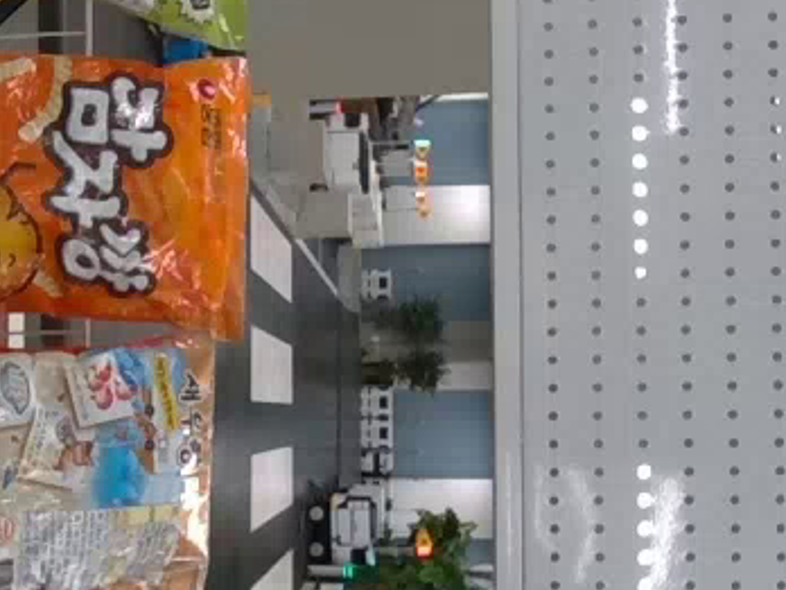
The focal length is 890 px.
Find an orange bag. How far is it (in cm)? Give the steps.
Position in the image: (98, 204)
Edge pixels: (36, 311), (44, 58)
Size in pixels = √((44 − 36)² + (311 − 58)²) = 253 px
Actual size ≈ 13.8 cm
Distance from the camera = focal length × actual size ÷ size in pixels = 890 × 13.8 ÷ 253 = 48.5 cm
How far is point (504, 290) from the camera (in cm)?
50.8
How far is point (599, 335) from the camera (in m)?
0.50
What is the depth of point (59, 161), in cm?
47.5
